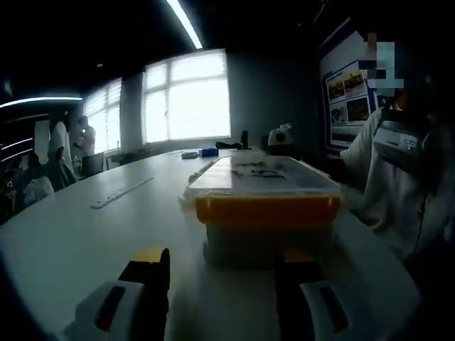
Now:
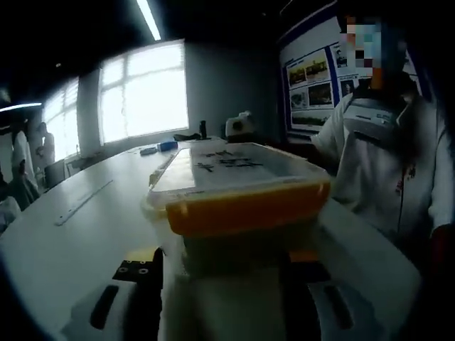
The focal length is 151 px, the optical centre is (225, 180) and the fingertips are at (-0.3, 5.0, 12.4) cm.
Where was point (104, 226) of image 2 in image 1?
[141, 215]
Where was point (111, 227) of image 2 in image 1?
[148, 217]
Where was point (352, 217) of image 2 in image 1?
[367, 232]
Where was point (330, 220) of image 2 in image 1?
[345, 233]
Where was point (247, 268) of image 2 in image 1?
[262, 263]
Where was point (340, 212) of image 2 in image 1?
[355, 226]
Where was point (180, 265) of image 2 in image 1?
[204, 253]
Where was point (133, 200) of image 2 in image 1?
[171, 197]
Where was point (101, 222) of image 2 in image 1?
[138, 213]
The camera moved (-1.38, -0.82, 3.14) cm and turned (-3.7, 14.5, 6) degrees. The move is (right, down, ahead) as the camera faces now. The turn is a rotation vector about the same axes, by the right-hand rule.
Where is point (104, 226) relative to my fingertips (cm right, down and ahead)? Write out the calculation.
In image 1: (141, 215)
Lens distortion: too large to triangulate
Estimated depth ≈ 19.0 cm
Right of the camera ≈ -21.2 cm
Down from the camera ≈ 8.2 cm
From the fingertips = (right, down, depth) − fingertips = (-21.2, 8.2, 19.0) − (-0.3, 5.0, 12.4) = (-20.9, 3.2, 6.6) cm
Would closing now pinch that exact spot? no
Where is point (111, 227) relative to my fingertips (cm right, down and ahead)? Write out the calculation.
In image 1: (148, 217)
Lens distortion: too large to triangulate
Estimated depth ≈ 19.0 cm
Right of the camera ≈ -19.0 cm
Down from the camera ≈ 7.9 cm
From the fingertips = (right, down, depth) − fingertips = (-19.0, 7.9, 19.0) − (-0.3, 5.0, 12.4) = (-18.7, 2.9, 6.6) cm
Would closing now pinch that exact spot? no
